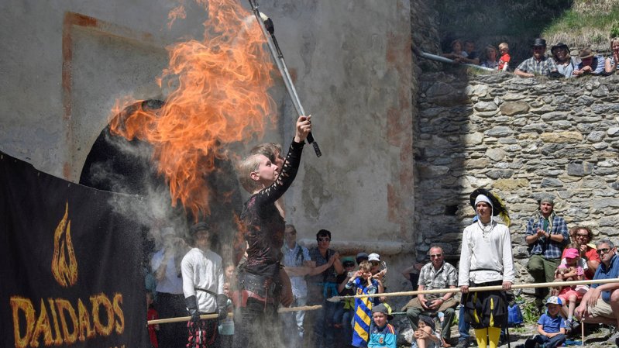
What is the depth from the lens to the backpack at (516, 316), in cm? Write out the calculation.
Edges: (515, 303), (515, 327)
Real span across the line of sight ~ 33.0 cm
Span in the image = 327 - 303 = 24 px
Focal length ~ 820 px
Distance = focal length * real span / span in the image = 820 * 33.0 / 24 = 1127.5 cm
